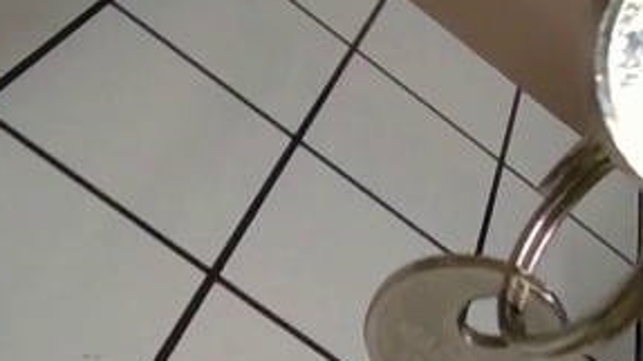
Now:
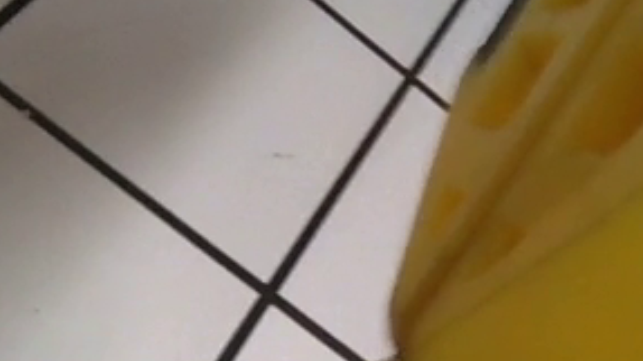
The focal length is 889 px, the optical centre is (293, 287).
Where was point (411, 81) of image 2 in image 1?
[214, 278]
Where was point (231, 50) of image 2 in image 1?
[40, 260]
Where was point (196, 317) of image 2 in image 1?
out of view
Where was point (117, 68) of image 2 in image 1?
out of view
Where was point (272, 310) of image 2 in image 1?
out of view
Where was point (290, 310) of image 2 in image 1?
out of view
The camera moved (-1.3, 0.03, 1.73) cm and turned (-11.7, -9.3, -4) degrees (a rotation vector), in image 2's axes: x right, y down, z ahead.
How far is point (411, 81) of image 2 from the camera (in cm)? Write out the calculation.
Match in image 1: (214, 278)
Lens distortion: small
Without the rotation = (214, 278) rotated by (11.7, 9.3, 4) degrees = (366, 93)
Disparity in x = 366 - 411 = -45 px
Pixels from centre = 366 - 293 = 73 px
Depth = (focal length * move right - pixels from centre * move ahead) / disparity = (889 * (-1.3) - 73 * 1.73) / (-45) = (-1155.7 - 126.29) / (-45) = -1281.99 / (-45) = 28.5 cm
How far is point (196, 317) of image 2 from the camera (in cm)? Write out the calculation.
Match in image 1: out of view, so can't triangulate
Estimated depth ~ 22.4 cm
